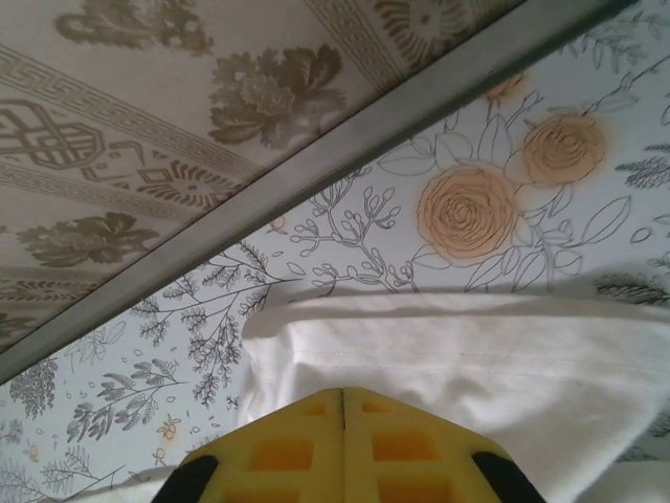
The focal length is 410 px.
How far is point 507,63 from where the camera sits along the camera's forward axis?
17.3 cm

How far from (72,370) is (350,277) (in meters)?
0.209

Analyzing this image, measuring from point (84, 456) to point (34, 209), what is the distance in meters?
0.162

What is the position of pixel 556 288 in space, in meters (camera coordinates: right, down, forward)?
(0.079, 0.014, 0.147)

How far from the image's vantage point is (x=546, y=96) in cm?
15.4

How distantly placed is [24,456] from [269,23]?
0.325m

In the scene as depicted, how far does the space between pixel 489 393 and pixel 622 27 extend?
0.464ft

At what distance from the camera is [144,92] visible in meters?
0.152

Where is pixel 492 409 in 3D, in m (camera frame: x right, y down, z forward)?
(0.058, 0.059, 0.152)

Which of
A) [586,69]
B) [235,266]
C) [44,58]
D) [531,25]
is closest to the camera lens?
[44,58]

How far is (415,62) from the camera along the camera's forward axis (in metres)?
0.191

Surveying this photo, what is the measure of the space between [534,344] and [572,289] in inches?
0.93

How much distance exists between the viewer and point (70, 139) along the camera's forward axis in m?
0.159

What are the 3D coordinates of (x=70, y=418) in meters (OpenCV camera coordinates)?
(-0.174, 0.109, 0.262)

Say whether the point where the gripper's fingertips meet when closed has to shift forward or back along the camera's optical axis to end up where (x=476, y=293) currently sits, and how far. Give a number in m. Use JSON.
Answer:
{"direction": "forward", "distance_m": 0.066}

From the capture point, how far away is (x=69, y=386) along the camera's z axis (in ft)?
0.872

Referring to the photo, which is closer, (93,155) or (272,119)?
(93,155)

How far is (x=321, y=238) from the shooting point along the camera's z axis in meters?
0.192

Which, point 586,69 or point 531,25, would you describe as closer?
point 586,69

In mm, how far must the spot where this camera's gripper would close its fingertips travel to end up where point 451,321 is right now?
82

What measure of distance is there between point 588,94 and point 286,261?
0.466 feet

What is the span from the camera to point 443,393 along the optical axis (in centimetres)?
16.1

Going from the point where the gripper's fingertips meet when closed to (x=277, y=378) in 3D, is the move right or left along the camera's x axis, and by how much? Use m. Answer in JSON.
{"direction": "left", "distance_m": 0.030}

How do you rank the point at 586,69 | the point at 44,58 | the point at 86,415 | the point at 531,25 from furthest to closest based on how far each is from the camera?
the point at 86,415 > the point at 531,25 > the point at 586,69 > the point at 44,58

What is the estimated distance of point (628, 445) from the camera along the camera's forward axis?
0.435ft

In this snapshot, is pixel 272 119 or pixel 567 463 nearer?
pixel 567 463

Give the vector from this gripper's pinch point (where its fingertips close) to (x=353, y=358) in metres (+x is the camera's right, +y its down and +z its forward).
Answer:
(0.005, 0.011, 0.086)
